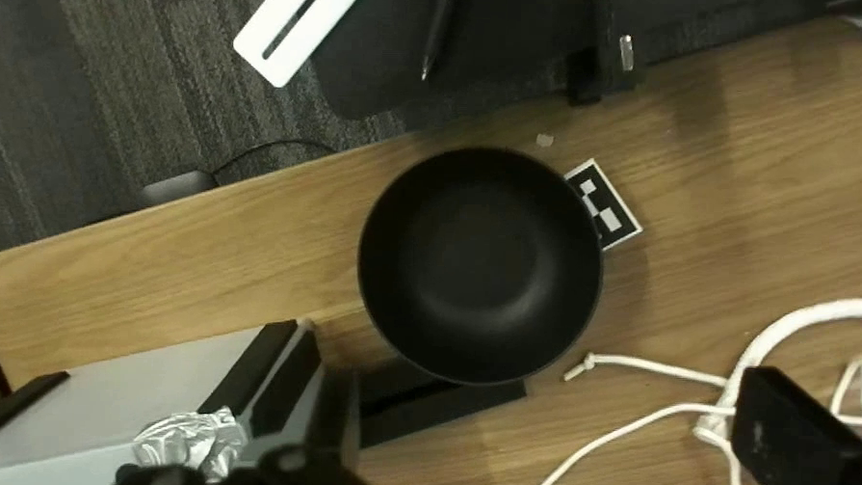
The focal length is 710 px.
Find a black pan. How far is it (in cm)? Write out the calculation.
Position in the image: (479, 254)
Opposite edges: (358, 266), (601, 266)
Span in pixels = 601 - 358 = 243 px
True span ≈ 17.3 cm
Distance = focal length · true span / span in pixels = 710 · 17.3 / 243 = 50.5 cm
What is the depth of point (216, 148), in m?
1.287
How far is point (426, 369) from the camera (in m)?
0.519
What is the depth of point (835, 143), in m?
0.531
